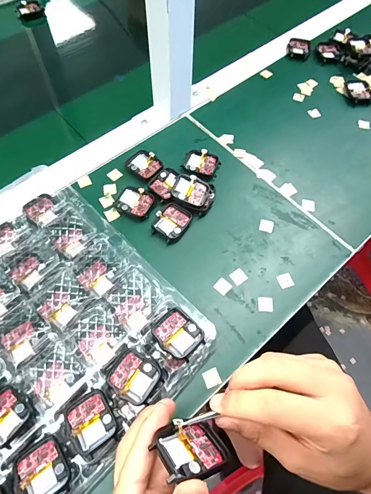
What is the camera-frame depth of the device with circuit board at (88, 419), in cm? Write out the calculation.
Edge pixels: (70, 435), (110, 408)
Physical size across the line of sight ≈ 4.1 cm
Apparent size = √((110 − 70)² + (435 − 408)²) = 48 px
Focal length ≈ 330 px
Depth = focal length × physical size / apparent size = 330 × 4.1 / 48 = 28.2 cm
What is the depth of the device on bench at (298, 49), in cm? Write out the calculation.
Edge pixels: (286, 49), (310, 49)
Physical size across the line of sight ≈ 4.0 cm
Apparent size = 310 − 286 = 24 px
Depth = focal length × physical size / apparent size = 330 × 4.0 / 24 = 55.0 cm
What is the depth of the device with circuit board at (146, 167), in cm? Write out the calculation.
Edge pixels: (132, 174), (155, 154)
Physical size across the line of sight ≈ 3.9 cm
Apparent size = √((155 − 132)² + (174 − 154)²) = 30 px
Depth = focal length × physical size / apparent size = 330 × 3.9 / 30 = 42.9 cm
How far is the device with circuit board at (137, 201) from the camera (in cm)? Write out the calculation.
Edge pixels: (120, 193), (149, 213)
Physical size across the line of sight ≈ 4.3 cm
Apparent size = √((149 − 120)² + (213 − 193)²) = 35 px
Depth = focal length × physical size / apparent size = 330 × 4.3 / 35 = 40.5 cm
